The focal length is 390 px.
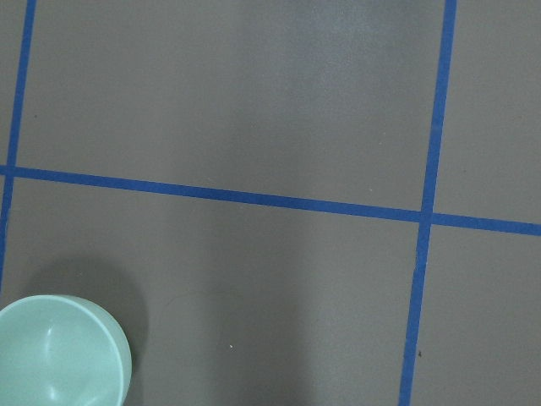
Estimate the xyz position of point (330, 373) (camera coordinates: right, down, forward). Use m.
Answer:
(0.053, 0.155, 0.351)

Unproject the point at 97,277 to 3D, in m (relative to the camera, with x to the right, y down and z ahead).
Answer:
(-0.167, 0.074, 0.376)

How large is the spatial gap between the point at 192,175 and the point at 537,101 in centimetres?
31.1

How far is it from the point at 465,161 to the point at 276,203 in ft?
0.555

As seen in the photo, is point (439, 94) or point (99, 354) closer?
point (439, 94)

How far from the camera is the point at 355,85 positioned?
35.1 centimetres

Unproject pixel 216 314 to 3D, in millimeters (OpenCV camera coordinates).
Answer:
(-50, 105, 363)

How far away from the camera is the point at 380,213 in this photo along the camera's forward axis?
1.140ft

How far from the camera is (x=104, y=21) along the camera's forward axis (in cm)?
37.8

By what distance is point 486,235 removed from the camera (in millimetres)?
337

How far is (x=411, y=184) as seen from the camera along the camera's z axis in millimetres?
345

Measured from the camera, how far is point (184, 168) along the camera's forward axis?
0.368 meters

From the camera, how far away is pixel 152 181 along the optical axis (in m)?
0.371

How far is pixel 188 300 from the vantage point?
36.6cm

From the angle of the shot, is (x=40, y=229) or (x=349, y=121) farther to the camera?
(x=40, y=229)

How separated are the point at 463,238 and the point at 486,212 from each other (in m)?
0.029

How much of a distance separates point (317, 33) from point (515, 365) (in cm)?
34.0

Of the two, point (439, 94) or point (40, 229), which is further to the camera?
point (40, 229)

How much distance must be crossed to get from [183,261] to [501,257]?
0.928ft

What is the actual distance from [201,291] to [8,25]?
329 mm

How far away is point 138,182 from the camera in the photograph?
1.223ft
